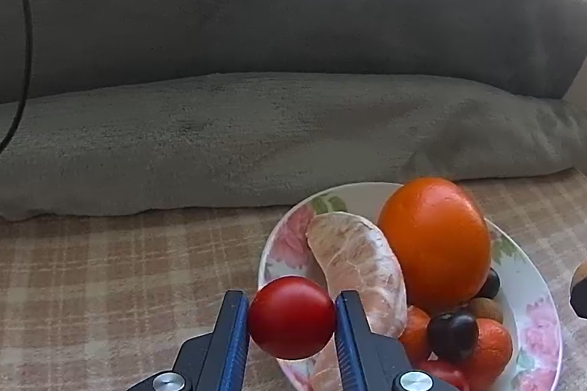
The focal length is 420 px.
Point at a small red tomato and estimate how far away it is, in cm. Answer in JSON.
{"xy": [291, 315], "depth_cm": 11.1}
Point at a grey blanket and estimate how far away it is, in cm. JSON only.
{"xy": [123, 143], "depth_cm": 22.1}
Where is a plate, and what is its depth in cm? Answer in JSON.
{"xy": [525, 300], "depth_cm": 22.7}
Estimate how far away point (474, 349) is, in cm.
17.2
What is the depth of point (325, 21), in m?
0.267
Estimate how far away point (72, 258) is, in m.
0.222
